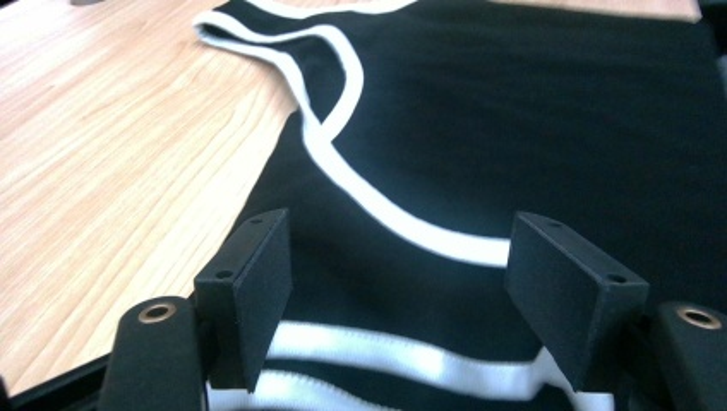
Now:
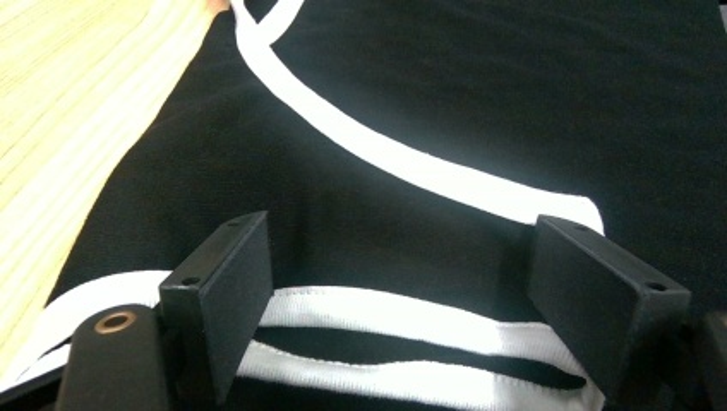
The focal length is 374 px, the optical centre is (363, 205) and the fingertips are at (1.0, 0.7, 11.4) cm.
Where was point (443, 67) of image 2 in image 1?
[476, 155]
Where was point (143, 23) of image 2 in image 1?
[230, 123]
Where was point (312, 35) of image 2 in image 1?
[365, 129]
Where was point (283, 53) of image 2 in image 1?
[341, 147]
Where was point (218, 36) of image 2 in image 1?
[290, 134]
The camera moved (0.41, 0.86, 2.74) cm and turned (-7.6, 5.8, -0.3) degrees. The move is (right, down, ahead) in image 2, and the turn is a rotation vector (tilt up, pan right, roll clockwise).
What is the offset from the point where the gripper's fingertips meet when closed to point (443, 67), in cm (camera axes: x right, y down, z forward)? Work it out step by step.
In image 1: (476, 155)
Lens distortion: small
Corrected for the turn = (476, 155) rotated by (7.6, -5.8, 0.3) degrees = (439, 106)
Parallax in y = 106 − 67 = 39 px
Pixels from centre = 106 − 205 = -99 px
Depth = (focal length × move down − pixels from centre × move ahead) / parallax = (374 × 0.86 − (-99) × 2.74) / 39 = (321.64 − (-271.26)) / 39 = 592.9 / 39 = 15.2 cm
Right of the camera = (x − centre x) × depth / focal length = (443 − 363) × 15.2 / 374 = 3.3 cm
Down from the camera = (y − centre y) × depth / focal length = (67 − 205) × 15.2 / 374 = -5.6 cm
Offset = (right, down, depth) − fingertips = (3.3, -5.6, 15.2) − (1.0, 0.7, 11.4) = (2.3, -6.3, 3.8) cm
Would the fingertips close on that exact spot? no
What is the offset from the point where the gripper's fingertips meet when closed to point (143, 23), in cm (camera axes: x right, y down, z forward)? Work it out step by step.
In image 1: (230, 123)
Lens distortion: small
Corrected for the turn = (230, 123) rotated by (7.6, -5.8, 0.3) degrees = (180, 63)
Parallax in y = 63 − 23 = 40 px
Pixels from centre = 63 − 205 = -142 px
Depth = (focal length × move down − pixels from centre × move ahead) / parallax = (374 × 0.86 − (-142) × 2.74) / 40 = (321.64 − (-389.08)) / 40 = 710.72 / 40 = 17.8 cm
Right of the camera ≈ -10.6 cm
Down from the camera ≈ -8.8 cm
Offset = (right, down, depth) − fingertips = (-10.6, -8.8, 17.8) − (1.0, 0.7, 11.4) = (-11.6, -9.5, 6.4) cm
Would the fingertips close on that exact spot? no
